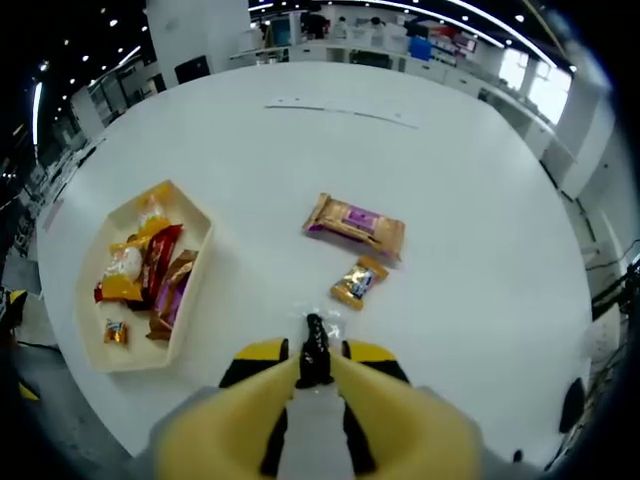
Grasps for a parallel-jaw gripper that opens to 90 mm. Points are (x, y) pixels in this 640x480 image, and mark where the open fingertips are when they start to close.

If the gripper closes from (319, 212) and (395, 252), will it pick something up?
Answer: No

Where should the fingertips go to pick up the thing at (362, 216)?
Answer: [[348, 270], [362, 200]]

